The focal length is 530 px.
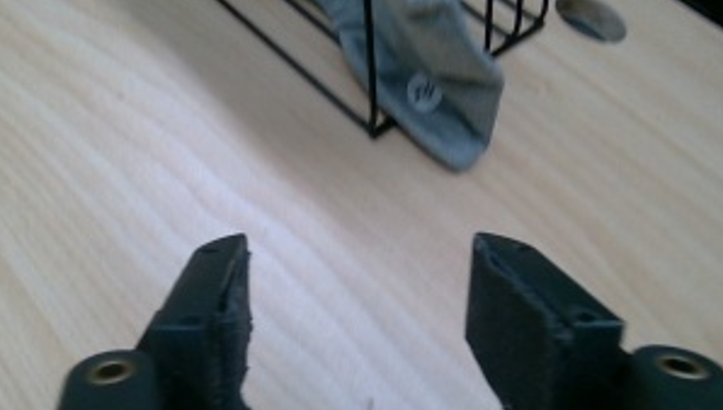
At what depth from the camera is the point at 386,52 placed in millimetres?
254

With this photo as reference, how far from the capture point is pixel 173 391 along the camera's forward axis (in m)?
0.068

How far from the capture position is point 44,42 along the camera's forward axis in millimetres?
231

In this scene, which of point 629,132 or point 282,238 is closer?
point 282,238

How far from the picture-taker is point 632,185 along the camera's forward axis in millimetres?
276

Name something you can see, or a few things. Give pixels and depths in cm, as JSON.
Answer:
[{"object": "cloth", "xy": [433, 66], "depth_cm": 23.9}]

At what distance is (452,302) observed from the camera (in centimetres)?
20.7

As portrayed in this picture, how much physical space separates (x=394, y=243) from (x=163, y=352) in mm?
154

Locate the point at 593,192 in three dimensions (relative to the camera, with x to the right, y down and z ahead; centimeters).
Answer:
(11.1, -0.5, 26.5)

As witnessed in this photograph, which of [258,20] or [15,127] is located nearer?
[15,127]

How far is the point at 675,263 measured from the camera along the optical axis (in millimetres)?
252

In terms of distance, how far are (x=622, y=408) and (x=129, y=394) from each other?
0.063 m

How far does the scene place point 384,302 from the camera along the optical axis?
0.654 ft

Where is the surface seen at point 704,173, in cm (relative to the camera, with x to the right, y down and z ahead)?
(18.1, -1.6, 29.7)

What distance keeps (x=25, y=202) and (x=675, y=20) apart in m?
0.412

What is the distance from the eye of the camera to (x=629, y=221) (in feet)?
0.854

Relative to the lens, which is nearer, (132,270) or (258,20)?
(132,270)

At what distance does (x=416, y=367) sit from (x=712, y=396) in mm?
131
